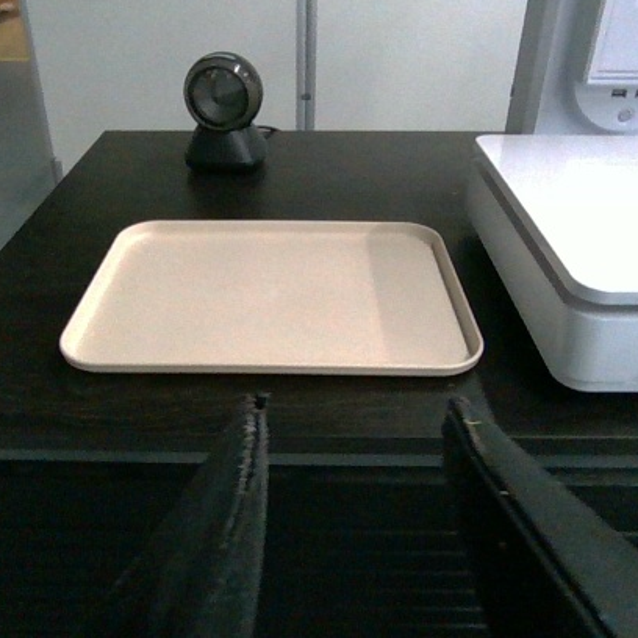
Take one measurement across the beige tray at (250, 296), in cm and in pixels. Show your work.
Physical size: about 30.0 cm
Endpoints: (84, 295), (465, 299)
Apparent size = sqrt((465 - 84)^2 + (299 - 295)^2) = 381 px
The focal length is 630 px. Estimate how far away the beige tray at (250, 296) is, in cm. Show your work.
Distance from the camera = focal length * physical size / apparent size = 630 * 30.0 / 381 = 49.6 cm
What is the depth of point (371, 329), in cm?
47.6
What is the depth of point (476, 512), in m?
0.09
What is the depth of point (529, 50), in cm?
67.4
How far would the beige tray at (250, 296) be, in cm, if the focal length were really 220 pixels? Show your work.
Distance from the camera = focal length * physical size / apparent size = 220 * 30.0 / 381 = 17.3 cm
